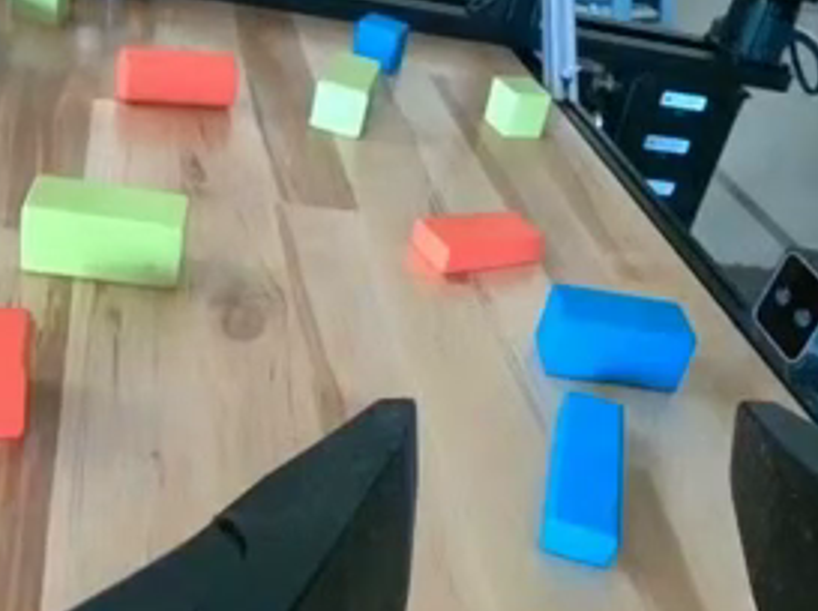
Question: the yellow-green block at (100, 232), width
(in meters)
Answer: Approximately 0.039 m

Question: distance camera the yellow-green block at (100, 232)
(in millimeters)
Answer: Approximately 385 mm

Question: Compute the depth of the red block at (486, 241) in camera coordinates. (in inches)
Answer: Approximately 19.1 in

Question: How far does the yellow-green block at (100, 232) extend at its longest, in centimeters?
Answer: Approximately 6.1 cm

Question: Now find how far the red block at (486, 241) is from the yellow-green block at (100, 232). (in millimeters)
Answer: Approximately 182 mm

